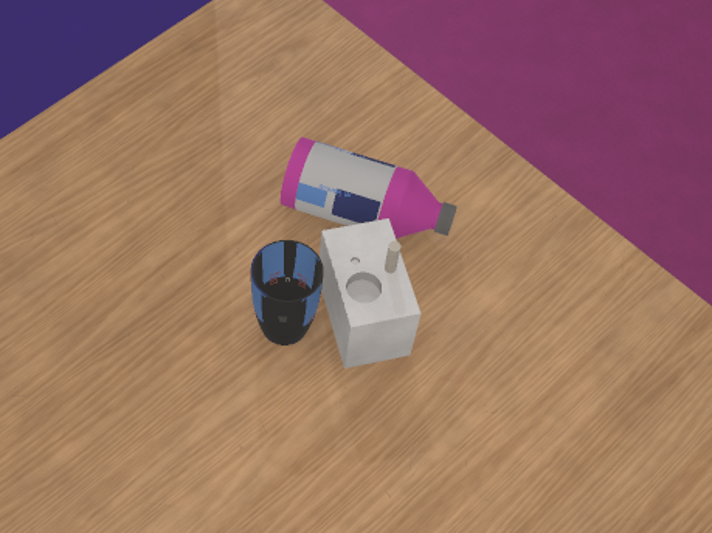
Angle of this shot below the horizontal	58°
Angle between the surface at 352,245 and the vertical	90°
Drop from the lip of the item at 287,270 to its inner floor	9 cm
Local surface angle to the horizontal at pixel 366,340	90°
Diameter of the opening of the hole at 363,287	3 cm
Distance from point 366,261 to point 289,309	9 cm
